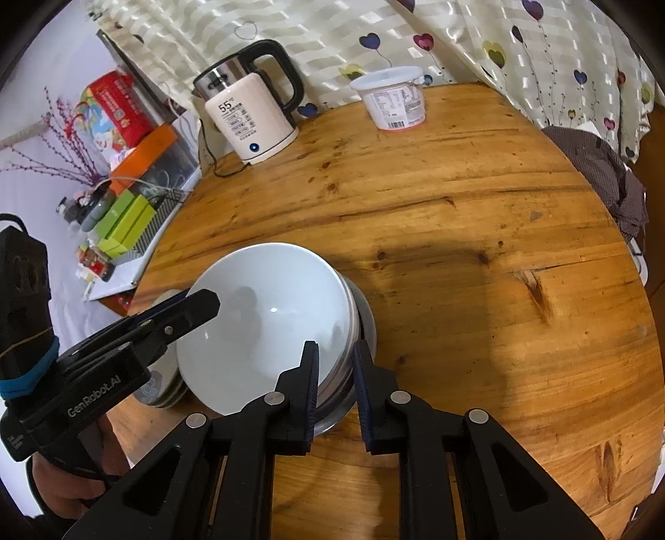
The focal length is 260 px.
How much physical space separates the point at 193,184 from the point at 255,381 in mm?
744

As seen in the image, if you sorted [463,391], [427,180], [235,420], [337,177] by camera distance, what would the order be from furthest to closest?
[337,177], [427,180], [463,391], [235,420]

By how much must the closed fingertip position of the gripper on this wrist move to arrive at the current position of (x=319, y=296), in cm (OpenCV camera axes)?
(-0.9, -2.7, 3.3)

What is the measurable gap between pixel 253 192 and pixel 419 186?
0.893 feet

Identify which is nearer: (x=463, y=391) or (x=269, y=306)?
(x=463, y=391)

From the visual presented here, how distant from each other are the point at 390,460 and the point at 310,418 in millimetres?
104

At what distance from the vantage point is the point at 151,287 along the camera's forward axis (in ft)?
1.30

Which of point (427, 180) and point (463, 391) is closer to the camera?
point (463, 391)

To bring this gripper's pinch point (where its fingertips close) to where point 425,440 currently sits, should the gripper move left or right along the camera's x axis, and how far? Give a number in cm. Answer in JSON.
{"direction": "right", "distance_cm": 2.4}

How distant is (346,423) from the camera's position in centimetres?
15.9

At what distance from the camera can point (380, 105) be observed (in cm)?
30.3

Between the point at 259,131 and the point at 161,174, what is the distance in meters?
0.44

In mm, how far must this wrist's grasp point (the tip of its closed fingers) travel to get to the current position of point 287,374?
42

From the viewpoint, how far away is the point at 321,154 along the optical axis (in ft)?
1.25

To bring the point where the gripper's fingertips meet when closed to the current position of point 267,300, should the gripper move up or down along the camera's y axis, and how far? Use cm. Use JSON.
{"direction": "up", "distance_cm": 2.4}

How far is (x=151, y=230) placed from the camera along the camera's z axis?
0.54m

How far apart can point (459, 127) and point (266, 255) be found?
1.097ft

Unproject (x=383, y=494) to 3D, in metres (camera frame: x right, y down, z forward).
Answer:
(0.033, 0.138, 0.121)

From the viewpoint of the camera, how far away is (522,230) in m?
0.18

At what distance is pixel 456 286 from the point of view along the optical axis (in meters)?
0.18

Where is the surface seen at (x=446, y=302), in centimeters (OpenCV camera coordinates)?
(8.5, 1.5, 17.7)

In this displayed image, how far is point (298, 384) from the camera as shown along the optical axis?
0.09 meters

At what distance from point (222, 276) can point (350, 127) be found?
1.262 feet

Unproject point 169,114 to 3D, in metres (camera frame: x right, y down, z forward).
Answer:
(-0.542, -0.561, 0.585)

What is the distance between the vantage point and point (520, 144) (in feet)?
0.74

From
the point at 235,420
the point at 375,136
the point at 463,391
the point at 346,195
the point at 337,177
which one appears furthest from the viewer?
the point at 375,136

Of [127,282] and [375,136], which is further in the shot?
[127,282]
